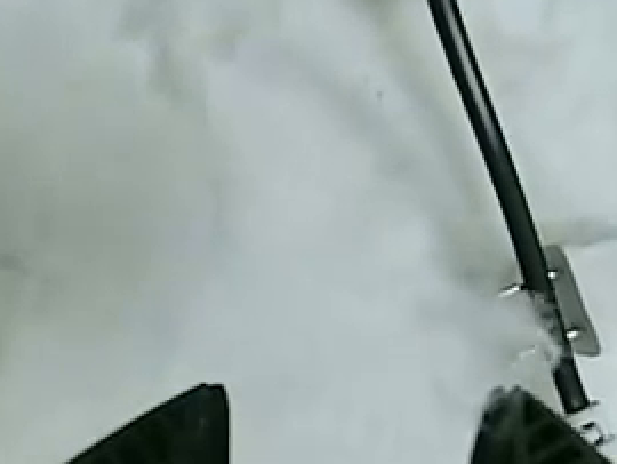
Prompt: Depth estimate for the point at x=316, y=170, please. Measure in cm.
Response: Roughly 21.6 cm.

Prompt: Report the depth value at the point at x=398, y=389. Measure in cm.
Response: Close to 21.1 cm.

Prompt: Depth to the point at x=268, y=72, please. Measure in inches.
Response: 8.6 in or so.

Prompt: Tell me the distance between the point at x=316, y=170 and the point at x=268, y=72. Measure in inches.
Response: I'd say 0.9 in.

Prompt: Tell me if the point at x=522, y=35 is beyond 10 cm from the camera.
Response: Yes

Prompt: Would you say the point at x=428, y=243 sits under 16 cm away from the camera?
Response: No

